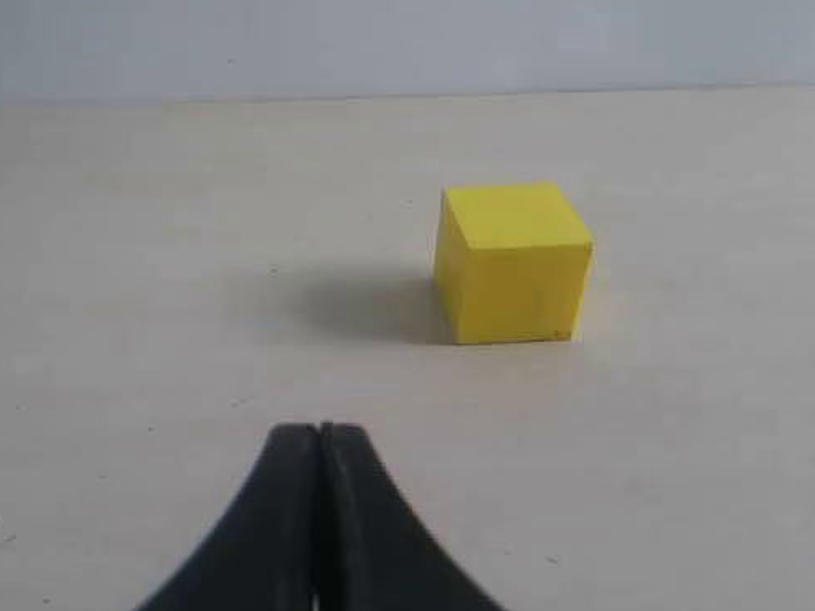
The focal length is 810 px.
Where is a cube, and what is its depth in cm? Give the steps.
Position in the image: (512, 260)
Endpoints: (511, 185), (518, 342)
Span in pixels = sqrt((518 - 511)^2 + (342 - 185)^2) = 157 px
Actual span: about 8.0 cm
Distance from the camera = focal length * actual span / span in pixels = 810 * 8.0 / 157 = 41.3 cm
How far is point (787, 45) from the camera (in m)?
0.69
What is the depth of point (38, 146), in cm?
60.2
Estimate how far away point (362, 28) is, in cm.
65.0
